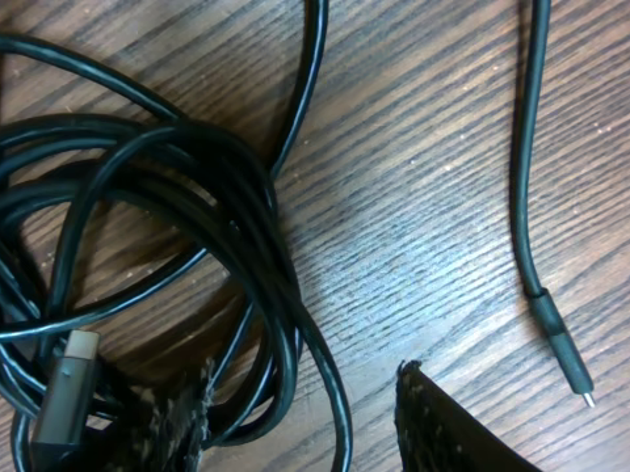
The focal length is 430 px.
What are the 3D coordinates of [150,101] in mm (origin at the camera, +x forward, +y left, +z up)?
(103, 40, 33)

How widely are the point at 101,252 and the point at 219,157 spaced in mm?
47

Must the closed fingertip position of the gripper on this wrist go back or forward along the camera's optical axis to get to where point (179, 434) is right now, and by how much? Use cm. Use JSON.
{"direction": "back", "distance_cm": 2.0}

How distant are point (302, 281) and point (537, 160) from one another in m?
0.075

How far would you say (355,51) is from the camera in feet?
0.346

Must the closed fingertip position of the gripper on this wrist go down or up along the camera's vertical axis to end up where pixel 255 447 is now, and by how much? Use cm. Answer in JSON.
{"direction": "down", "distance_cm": 4.3}

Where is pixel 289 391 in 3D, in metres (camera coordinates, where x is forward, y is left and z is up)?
(0.121, 0.007, -0.044)

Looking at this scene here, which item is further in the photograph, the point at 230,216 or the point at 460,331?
the point at 460,331

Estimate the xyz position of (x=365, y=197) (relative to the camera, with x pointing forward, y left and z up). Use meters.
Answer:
(0.121, -0.014, 0.011)

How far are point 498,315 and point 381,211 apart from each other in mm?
55

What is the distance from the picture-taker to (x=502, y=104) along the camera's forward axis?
4.47 inches

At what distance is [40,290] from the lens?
0.123 metres

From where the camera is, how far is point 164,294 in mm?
127

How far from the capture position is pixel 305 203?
0.393 feet

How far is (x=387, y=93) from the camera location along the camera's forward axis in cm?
11.0

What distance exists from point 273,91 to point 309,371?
0.295ft

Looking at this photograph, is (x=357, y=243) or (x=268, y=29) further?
(x=357, y=243)

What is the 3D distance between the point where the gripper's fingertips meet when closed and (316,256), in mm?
42

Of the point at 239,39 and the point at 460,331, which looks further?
the point at 460,331

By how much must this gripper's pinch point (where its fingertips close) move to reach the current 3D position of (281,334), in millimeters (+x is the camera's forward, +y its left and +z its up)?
(16, 6, 8)

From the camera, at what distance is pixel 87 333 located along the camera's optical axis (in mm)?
116

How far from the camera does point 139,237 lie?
0.392 feet

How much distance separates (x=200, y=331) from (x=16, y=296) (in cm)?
5.1

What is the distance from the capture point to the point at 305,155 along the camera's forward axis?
0.376 feet
